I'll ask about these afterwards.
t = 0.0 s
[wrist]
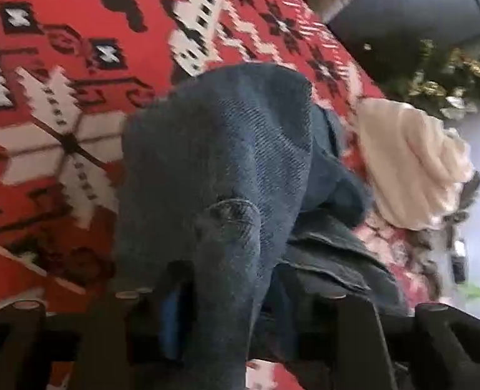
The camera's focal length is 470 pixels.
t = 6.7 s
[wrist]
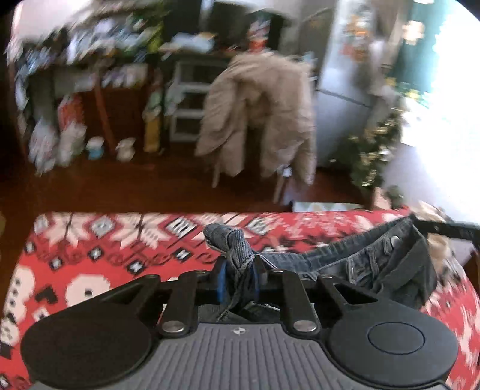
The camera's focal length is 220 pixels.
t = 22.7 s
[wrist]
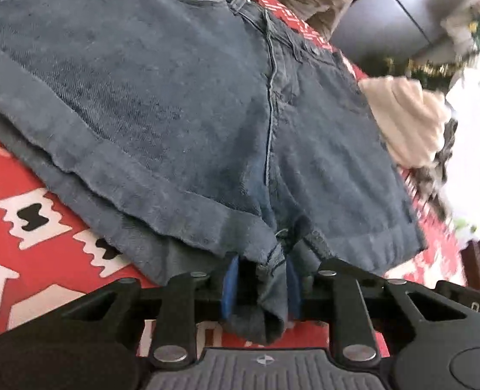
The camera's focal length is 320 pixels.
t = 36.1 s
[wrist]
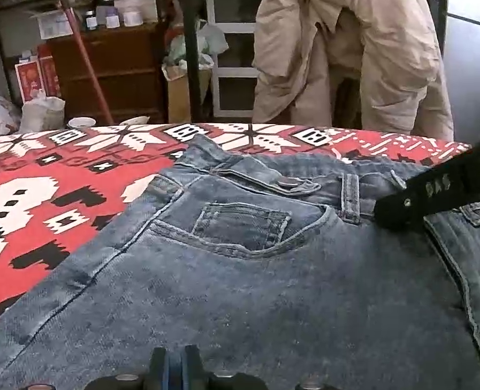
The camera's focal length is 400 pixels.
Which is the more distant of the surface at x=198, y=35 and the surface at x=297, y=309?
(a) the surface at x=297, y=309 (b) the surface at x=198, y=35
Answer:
b
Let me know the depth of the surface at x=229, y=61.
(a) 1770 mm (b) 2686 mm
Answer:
a
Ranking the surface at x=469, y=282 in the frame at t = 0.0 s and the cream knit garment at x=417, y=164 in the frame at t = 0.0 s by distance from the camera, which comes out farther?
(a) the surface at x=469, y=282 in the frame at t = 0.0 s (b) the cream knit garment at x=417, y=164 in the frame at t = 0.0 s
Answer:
a
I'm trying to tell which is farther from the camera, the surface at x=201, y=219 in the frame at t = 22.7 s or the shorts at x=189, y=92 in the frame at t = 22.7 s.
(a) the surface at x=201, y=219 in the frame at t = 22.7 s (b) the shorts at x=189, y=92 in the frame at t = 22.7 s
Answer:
b
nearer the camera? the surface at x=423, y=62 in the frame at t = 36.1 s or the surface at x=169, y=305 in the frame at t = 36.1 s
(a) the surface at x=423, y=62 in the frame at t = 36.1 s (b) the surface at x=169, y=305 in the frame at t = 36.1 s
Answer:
b
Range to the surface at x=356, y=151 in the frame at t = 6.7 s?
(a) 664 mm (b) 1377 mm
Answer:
b
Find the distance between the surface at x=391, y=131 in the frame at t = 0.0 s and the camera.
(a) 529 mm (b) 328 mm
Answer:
a
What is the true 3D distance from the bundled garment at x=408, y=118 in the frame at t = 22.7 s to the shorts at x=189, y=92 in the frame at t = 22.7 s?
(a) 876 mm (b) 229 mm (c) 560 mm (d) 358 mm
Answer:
d
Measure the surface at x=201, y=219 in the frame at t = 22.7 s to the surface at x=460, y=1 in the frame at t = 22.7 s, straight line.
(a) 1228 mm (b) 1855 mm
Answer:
b
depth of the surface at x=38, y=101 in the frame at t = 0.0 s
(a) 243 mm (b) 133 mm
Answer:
a
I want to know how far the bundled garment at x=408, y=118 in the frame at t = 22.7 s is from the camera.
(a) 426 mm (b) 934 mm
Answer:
a
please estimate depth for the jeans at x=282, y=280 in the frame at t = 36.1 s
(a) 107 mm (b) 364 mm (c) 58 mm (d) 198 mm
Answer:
d
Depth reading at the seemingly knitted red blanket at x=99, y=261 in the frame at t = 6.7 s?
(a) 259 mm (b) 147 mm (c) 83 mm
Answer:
a
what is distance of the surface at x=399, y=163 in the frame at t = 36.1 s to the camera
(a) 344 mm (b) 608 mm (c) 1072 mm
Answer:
a
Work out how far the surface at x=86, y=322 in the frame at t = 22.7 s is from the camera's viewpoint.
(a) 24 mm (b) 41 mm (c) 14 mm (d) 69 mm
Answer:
d
